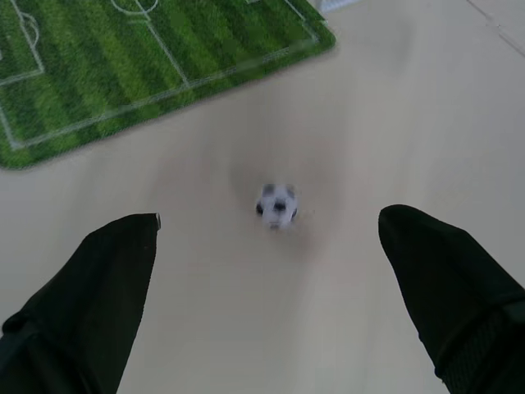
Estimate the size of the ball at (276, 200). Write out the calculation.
Actual size ~ 2.3 cm
Endpoints: (276, 185), (276, 228)
Size in the image = 228 - 185 = 43 px
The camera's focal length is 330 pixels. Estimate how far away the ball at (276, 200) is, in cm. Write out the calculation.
Depth = focal length * actual size / size in the image = 330 * 2.3 / 43 = 17.7 cm
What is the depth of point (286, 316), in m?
0.153
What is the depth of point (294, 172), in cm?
18.6
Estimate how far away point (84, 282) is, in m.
0.062
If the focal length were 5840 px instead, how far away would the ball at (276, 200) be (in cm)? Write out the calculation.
Depth = focal length * actual size / size in the image = 5840 * 2.3 / 43 = 312.4 cm
